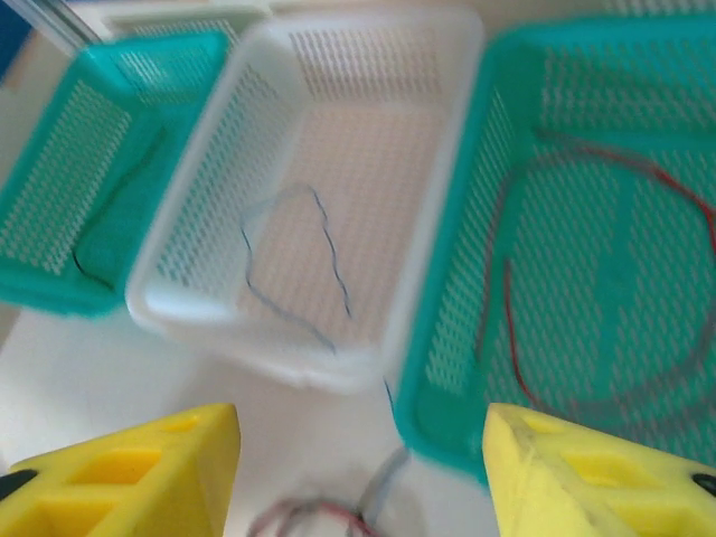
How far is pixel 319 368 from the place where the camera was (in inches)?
12.37

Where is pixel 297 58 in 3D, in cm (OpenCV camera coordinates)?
(-6.6, -23.8, 49.5)

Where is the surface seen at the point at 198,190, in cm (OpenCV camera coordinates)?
(-16.0, -7.9, 44.5)

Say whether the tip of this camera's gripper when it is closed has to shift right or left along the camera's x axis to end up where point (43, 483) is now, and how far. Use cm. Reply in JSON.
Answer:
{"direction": "left", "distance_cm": 4.6}

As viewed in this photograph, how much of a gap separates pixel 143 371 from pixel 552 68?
515mm

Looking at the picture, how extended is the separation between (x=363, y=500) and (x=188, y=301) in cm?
24.7

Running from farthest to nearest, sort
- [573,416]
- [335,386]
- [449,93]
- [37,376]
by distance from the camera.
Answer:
[37,376] → [449,93] → [573,416] → [335,386]

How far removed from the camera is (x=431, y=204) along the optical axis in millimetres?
333

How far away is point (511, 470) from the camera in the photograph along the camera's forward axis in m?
0.079

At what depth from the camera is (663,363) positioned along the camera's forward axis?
0.333 metres

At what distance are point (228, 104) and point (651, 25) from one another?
0.380 meters

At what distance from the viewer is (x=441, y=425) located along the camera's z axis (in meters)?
0.298

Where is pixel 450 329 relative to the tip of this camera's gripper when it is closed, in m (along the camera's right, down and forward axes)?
(0.069, 0.012, 0.234)

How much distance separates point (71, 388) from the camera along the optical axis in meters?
0.520

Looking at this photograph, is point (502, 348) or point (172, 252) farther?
point (172, 252)

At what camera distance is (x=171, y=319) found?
14.94 inches

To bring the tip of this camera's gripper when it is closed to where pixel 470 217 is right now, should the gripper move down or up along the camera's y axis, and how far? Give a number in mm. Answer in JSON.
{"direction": "up", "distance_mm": 74}

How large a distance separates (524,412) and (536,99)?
394 mm

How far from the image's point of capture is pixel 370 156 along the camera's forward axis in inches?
19.24

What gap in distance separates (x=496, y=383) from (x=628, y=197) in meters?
0.202

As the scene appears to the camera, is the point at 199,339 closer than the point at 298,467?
Yes

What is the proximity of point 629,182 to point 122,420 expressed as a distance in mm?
565

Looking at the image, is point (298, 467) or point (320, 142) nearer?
point (298, 467)

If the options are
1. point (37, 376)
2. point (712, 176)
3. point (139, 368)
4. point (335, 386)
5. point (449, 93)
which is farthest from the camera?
point (37, 376)

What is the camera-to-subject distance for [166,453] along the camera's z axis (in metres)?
0.070

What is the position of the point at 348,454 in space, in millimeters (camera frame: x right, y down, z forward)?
(-6, 165, 388)

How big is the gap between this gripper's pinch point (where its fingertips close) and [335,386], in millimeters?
221
